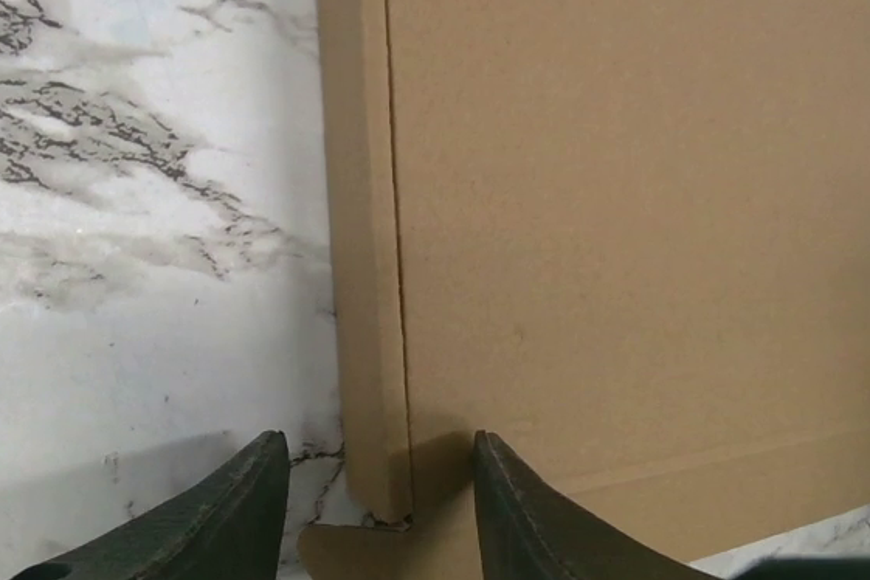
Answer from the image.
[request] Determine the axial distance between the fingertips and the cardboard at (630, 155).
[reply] 62 millimetres.
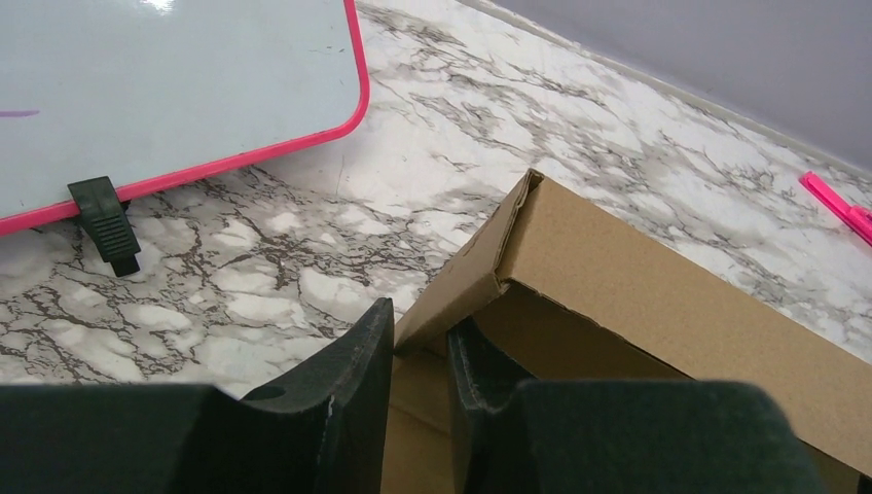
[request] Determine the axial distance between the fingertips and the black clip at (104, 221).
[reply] 35 millimetres.
